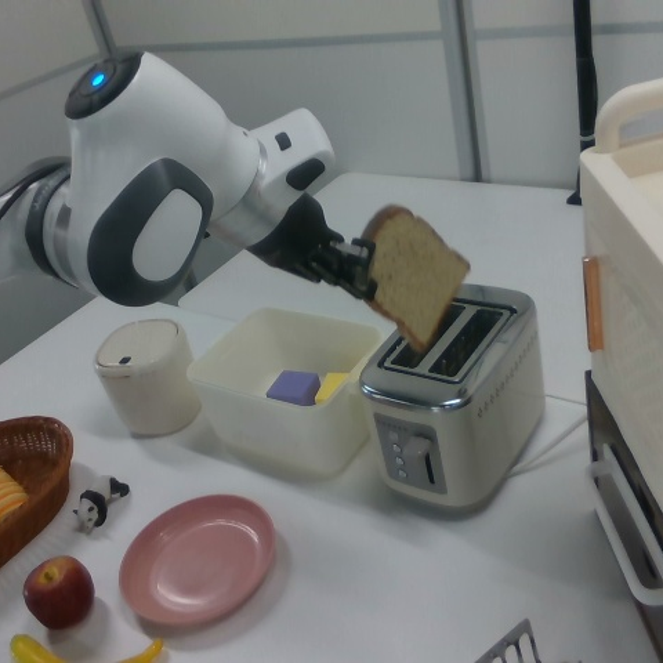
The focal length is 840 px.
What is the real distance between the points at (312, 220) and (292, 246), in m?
0.030
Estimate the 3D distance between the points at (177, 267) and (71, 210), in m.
0.088
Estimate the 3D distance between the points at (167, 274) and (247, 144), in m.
0.130
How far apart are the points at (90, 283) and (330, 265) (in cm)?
24.8
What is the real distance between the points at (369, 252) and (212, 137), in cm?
19.6
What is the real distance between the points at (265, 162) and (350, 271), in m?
0.177
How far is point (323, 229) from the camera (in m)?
0.751
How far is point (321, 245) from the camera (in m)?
0.754
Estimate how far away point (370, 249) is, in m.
0.764
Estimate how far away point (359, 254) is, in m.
0.762
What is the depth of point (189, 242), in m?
0.628
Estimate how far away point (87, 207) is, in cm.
60.4
